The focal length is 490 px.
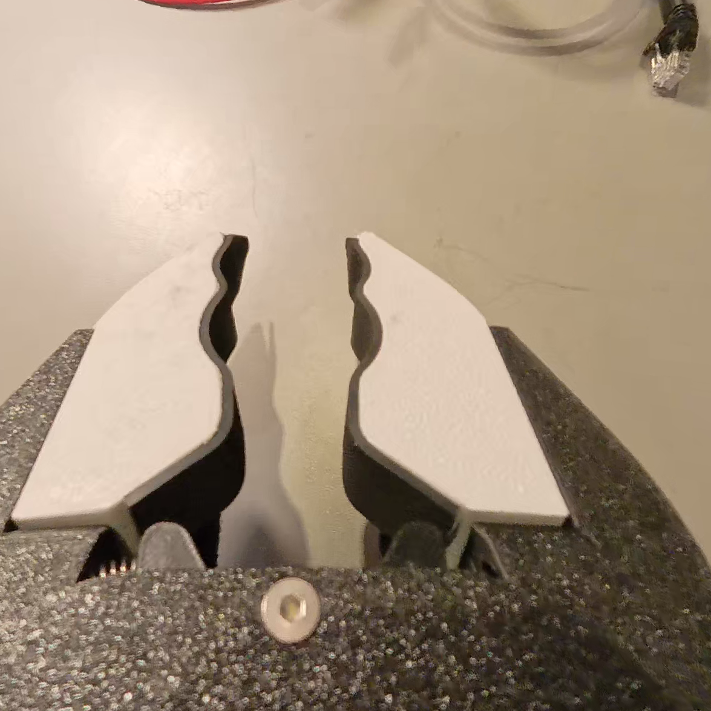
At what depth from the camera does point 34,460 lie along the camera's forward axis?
0.07 meters

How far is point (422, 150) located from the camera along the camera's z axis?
195 millimetres

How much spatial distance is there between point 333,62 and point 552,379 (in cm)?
19.1

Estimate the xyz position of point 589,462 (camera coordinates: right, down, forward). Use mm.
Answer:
(32, 14, 77)

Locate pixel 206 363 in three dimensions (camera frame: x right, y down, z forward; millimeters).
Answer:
(-26, 1, 83)

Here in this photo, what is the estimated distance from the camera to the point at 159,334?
0.288 ft

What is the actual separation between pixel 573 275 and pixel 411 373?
0.384ft

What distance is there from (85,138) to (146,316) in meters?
0.17

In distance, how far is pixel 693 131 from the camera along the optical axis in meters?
0.19

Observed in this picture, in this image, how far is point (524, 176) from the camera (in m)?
0.19

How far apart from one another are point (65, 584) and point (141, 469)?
0.051 ft

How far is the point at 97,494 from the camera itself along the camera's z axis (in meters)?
0.06

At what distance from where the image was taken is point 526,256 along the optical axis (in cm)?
18.1

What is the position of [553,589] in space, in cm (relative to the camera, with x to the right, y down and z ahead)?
(2.1, 2.5, 6.3)

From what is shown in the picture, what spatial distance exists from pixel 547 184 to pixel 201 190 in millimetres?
139

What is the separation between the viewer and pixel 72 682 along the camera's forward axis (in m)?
0.05

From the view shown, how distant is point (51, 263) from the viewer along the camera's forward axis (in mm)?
184
